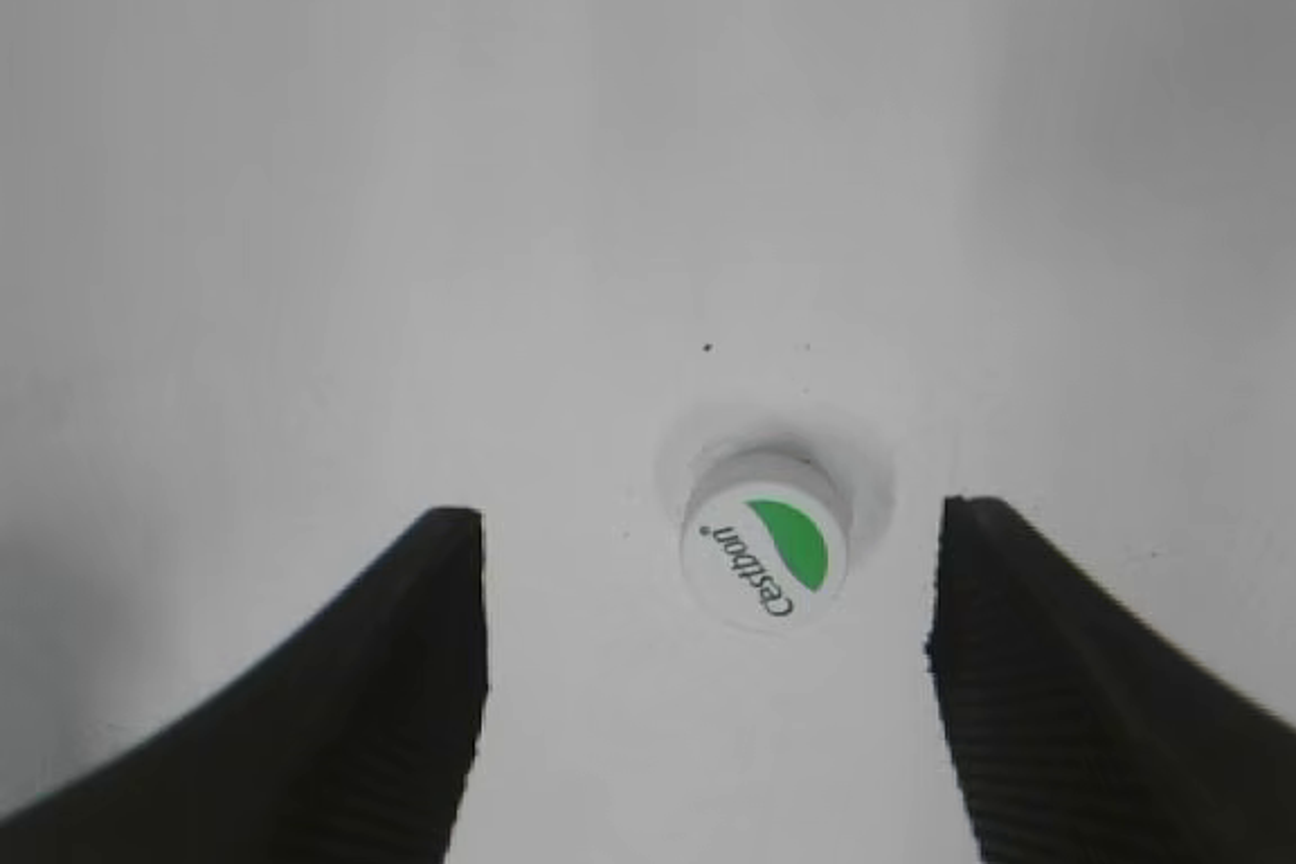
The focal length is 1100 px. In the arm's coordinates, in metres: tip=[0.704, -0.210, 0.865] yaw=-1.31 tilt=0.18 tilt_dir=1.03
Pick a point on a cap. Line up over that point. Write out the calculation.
Cap: pixel (761, 552)
Spot straight below the gripper: (763, 354)
Gap right in the picture ≈ 0.001 m
Gap up in the picture ≈ -0.034 m
Picture right, in the arm's axes = (cos(yaw), sin(yaw)) = (cos(-1.31), sin(-1.31)) = (0.258, -0.966)
Picture up, in the arm's axes = (-sin(yaw), cos(yaw)) = (0.966, 0.258)
Move = gap right · picture right + gap up · picture up = 0.001 · (0.258, -0.966) + (-0.034) · (0.966, 0.258) = (-0.033, -0.010) m
Target = tip + move = (0.704, -0.210) + (-0.033, -0.010) = (0.671, -0.220) m
Distance to move = √((-0.033)² + (-0.010)²) = 0.034 m
Lined up already (within 0.02 m)? 0.034 ≥ 0.02, so no
